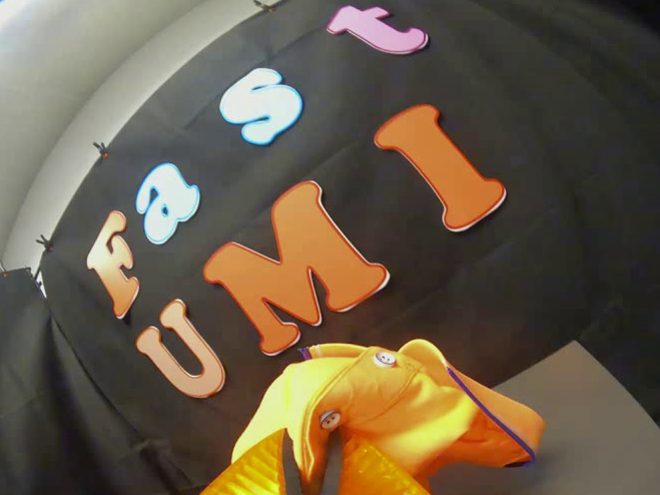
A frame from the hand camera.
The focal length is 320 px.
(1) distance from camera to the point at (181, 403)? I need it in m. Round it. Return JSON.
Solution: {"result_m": 0.82}
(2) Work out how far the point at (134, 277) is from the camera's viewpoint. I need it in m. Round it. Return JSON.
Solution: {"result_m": 0.85}
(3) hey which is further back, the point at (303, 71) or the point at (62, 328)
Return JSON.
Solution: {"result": "point at (62, 328)"}
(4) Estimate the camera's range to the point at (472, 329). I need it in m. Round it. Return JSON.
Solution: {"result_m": 0.64}
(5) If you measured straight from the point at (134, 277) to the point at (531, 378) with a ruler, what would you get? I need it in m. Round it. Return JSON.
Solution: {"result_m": 1.12}
